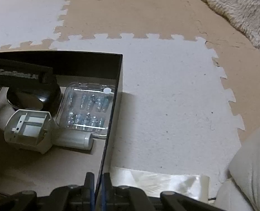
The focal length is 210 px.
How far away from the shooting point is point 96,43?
1.154ft

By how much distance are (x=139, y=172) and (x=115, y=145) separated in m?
0.04

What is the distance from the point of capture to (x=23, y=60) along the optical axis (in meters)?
0.25

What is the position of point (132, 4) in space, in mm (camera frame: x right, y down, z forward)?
(13, -234, 440)

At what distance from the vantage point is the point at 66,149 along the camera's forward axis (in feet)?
0.77

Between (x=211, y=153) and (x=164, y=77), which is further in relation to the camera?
(x=164, y=77)

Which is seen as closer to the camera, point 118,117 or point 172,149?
point 172,149

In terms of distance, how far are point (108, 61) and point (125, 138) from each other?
3.75 inches

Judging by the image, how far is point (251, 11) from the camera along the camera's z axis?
0.35 m

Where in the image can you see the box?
[114,100]

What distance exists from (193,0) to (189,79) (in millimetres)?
296

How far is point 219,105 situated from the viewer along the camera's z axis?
0.947 feet

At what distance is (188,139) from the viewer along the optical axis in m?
0.26

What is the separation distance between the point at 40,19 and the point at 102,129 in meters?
0.32

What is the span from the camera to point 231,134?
262mm

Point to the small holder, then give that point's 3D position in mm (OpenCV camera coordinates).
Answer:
(28, 131), at (-124, 30, 231)

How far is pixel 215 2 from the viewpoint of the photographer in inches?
16.56

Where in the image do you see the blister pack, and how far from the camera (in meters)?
(88, 107), 0.264 meters

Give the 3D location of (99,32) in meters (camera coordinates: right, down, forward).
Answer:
(-0.054, -0.137, 0.370)

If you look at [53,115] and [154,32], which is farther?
[154,32]
